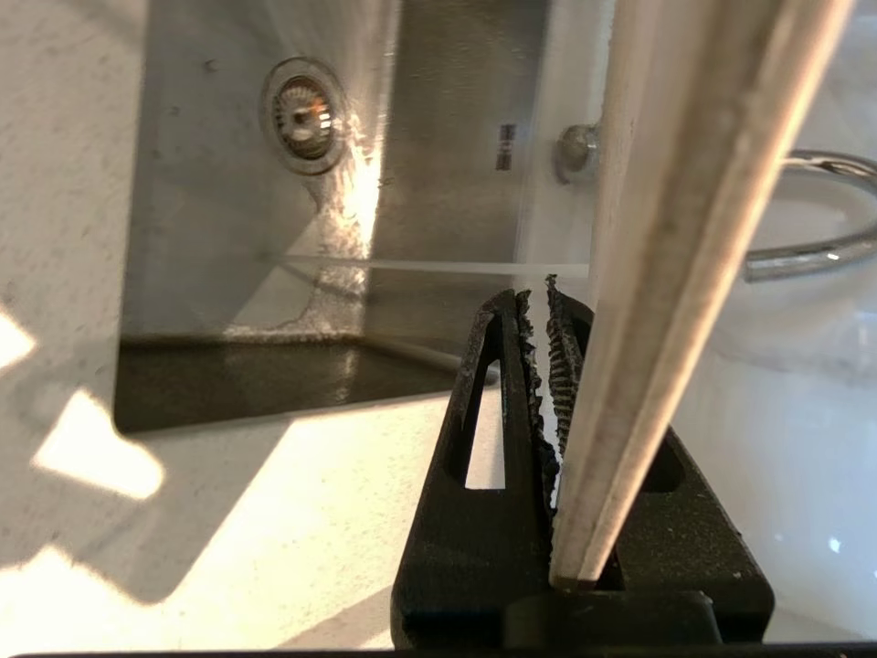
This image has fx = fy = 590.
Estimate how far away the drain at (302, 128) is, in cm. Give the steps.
Actual size ~ 11.4 cm
Opposite edges: (302, 58), (302, 174)
Size in pixels = 174 - 58 = 116 px
Distance = focal length * actual size / size in pixels = 590 * 11.4 / 116 = 58.0 cm
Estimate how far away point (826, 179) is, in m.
0.585
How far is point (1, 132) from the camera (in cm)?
23.3
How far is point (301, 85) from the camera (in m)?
0.587
